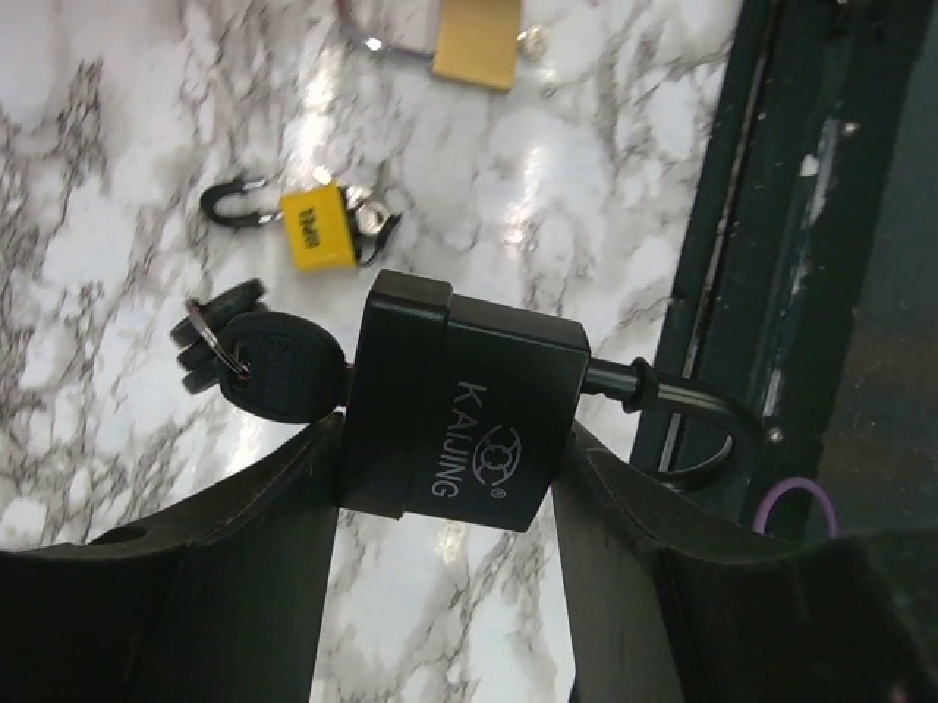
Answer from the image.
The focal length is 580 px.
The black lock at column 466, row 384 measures 0.047 meters across.
